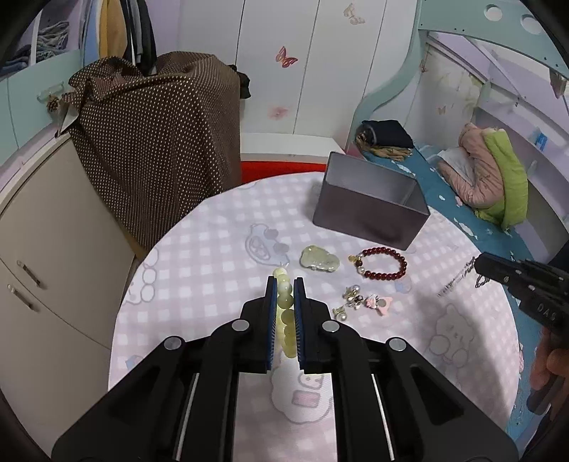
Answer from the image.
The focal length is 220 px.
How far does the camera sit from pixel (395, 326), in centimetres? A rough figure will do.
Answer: 19 centimetres
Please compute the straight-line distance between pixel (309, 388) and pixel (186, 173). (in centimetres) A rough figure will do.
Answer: 57 centimetres
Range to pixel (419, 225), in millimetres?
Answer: 237 millimetres
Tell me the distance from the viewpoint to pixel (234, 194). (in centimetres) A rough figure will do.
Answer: 31 centimetres
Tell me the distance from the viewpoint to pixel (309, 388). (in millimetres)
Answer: 148 millimetres
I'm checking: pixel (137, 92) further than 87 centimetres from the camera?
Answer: No
